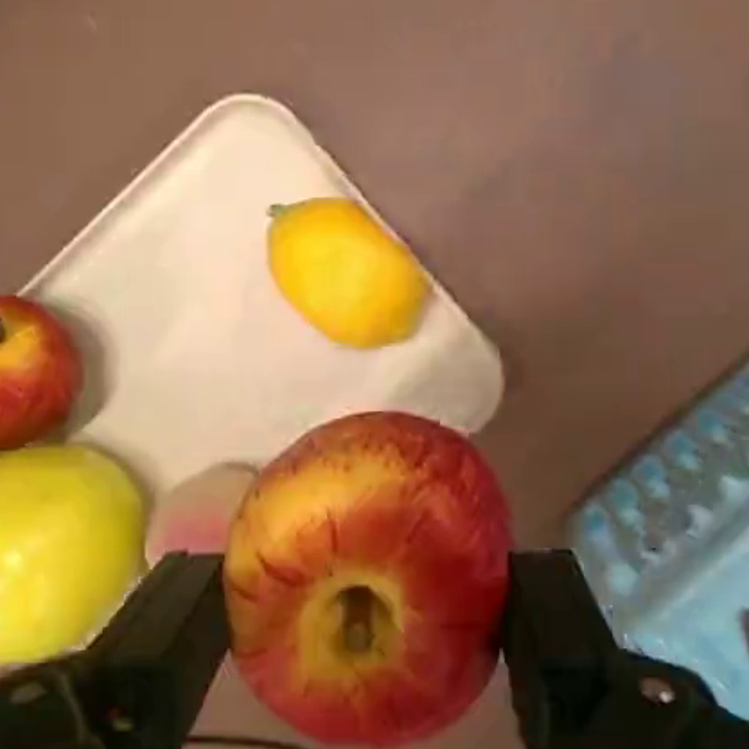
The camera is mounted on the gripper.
Operator: In image coordinates where y increases downward, which object has the smaller y value: the red apple at pixel x=363, y=572 or the lemon at pixel x=347, y=275?
Robot: the lemon
Operator: If a gradient fades the image to black at its bottom edge, which of the lemon at pixel x=347, y=275 or the red apple at pixel x=363, y=572 would be dimmed more?
Robot: the red apple
